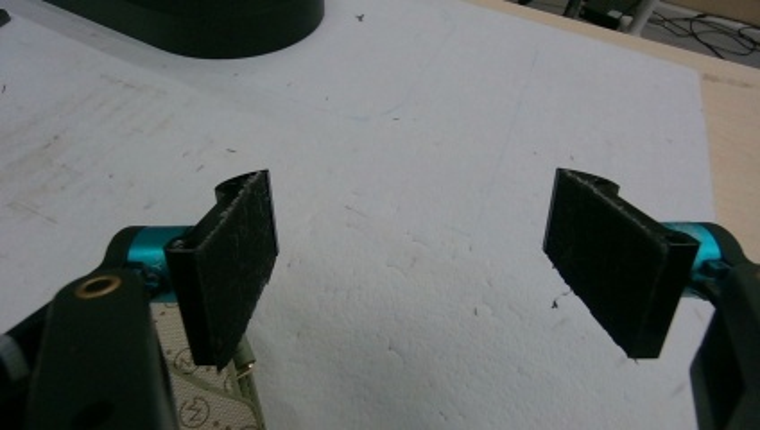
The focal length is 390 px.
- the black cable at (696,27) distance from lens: 1846 mm.
